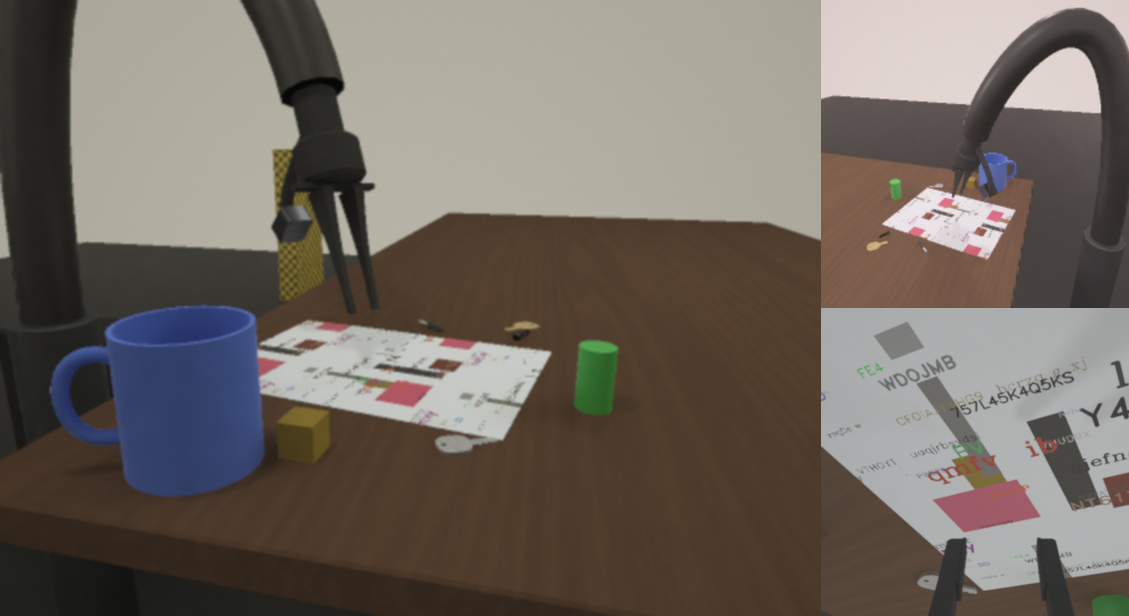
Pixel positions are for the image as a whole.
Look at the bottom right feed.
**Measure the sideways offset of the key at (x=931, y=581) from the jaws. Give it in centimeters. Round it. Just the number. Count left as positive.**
5

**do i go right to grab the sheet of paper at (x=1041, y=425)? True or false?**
true

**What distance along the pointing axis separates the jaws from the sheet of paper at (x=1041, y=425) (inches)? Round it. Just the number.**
2

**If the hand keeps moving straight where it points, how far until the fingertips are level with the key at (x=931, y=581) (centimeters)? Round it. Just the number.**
11

